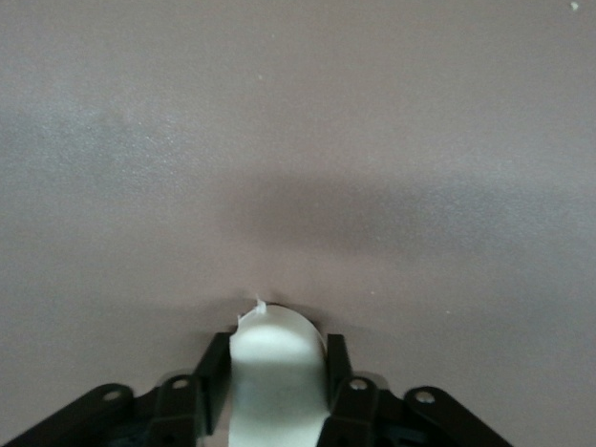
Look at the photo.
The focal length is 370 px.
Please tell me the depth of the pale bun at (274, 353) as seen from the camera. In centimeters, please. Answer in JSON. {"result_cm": 14.0}
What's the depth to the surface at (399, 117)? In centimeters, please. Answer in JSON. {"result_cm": 15.7}
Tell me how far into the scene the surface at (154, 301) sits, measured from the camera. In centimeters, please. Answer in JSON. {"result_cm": 16.1}
